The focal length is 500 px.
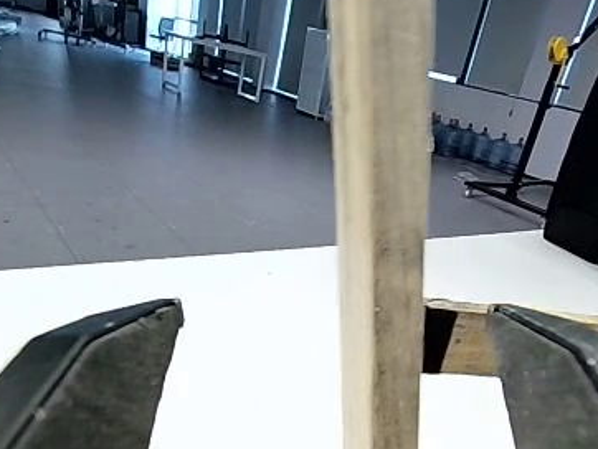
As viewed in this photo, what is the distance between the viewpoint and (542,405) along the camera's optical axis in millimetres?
71

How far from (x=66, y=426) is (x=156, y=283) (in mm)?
385

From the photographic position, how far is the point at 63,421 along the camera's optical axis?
63 mm

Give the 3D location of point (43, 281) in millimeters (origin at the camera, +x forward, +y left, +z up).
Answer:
(406, 196, -46)

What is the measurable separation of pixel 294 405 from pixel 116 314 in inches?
9.75

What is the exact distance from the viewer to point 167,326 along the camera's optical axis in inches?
3.85

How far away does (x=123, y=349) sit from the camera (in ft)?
0.26

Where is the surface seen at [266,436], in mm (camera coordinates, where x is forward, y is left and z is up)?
(279, 19, -123)

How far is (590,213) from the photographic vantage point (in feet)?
2.44

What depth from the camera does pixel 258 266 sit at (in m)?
0.50

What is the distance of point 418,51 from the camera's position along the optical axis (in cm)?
11.9

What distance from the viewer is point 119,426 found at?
0.251 feet

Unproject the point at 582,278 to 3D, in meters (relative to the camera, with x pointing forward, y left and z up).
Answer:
(0.668, -0.399, -0.074)

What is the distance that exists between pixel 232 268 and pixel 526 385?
0.42 meters

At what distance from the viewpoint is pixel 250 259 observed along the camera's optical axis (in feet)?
1.69
